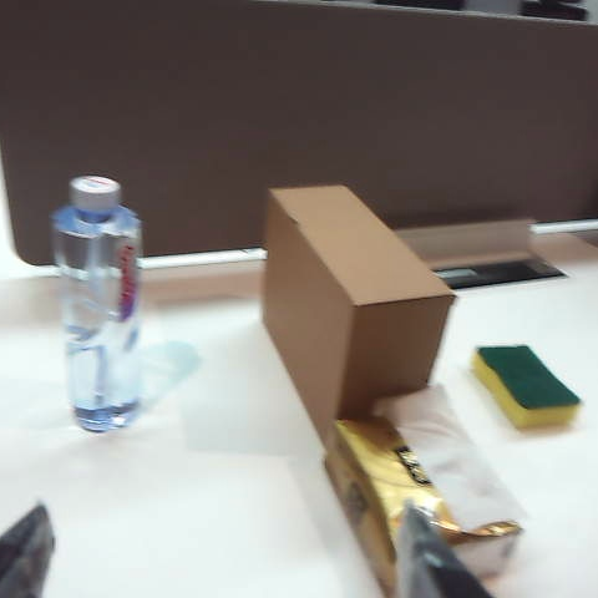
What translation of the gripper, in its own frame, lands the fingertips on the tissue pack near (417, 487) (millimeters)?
You'd move 112 millimeters to the right, 251 millimeters down and 242 millimeters forward.
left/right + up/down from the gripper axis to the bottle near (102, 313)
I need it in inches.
To line the gripper up with the bottle near (102, 313) in its own frame, it should move 5.4 inches to the left and 6.1 inches down.
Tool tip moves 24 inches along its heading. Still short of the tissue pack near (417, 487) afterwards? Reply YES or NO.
NO
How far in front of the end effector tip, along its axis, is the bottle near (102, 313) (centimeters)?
It's 33.3 centimeters.
